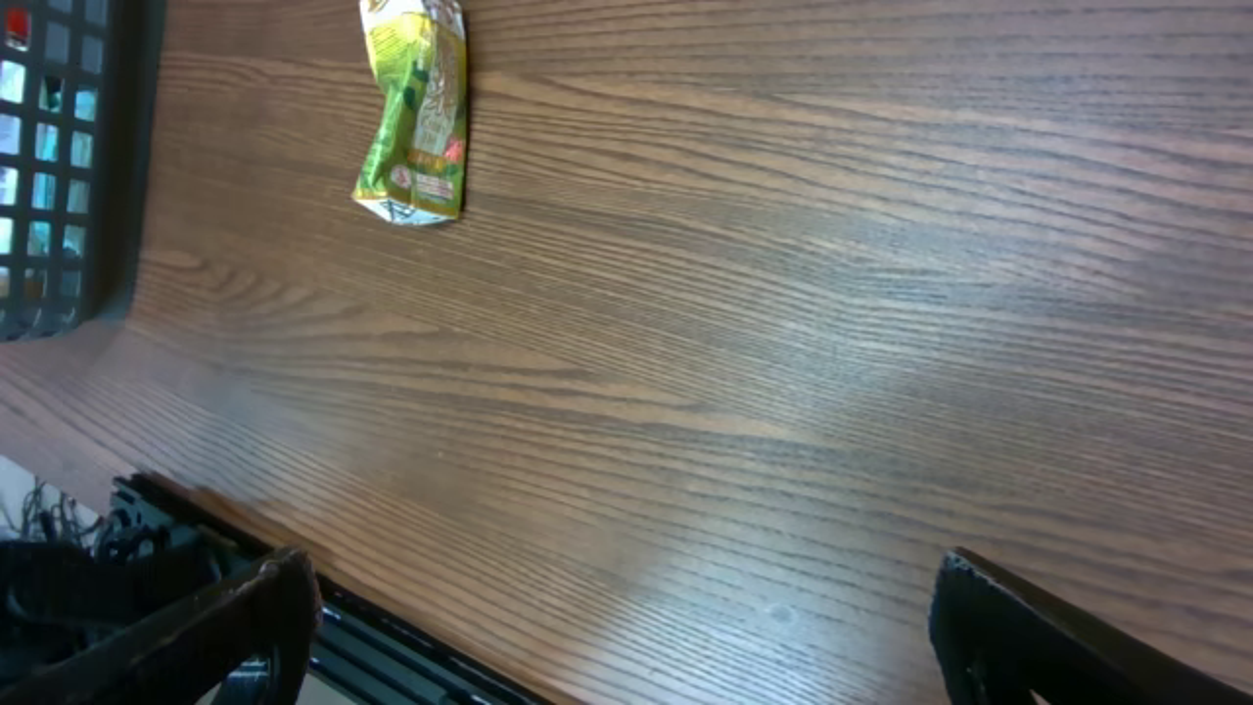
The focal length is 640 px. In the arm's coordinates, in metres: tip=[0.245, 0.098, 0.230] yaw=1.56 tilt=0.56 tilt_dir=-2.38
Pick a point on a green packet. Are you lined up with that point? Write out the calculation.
Green packet: pixel (412, 179)
Going straight down, the gripper lands at: (817, 402)
Gap right in the picture ≈ -0.227 m
Gap up in the picture ≈ 0.123 m
Picture right, in the arm's axes = (cos(yaw), sin(yaw)) = (cos(1.56), sin(1.56)) = (0.011, 1.000)
Picture up, in the arm's axes = (-sin(yaw), cos(yaw)) = (-1.000, 0.011)
Move = gap right × picture right + gap up × picture up = -0.227 × (0.011, 1.000) + 0.123 × (-1.000, 0.011) = (-0.125, -0.226) m
Target = tip + move = (0.245, 0.098) + (-0.125, -0.226) = (0.120, -0.128) m
Length of the move = √((-0.125)² + (-0.226)²) = 0.258 m
Lined up (within 0.02 m)? 0.258 ≥ 0.02, so no
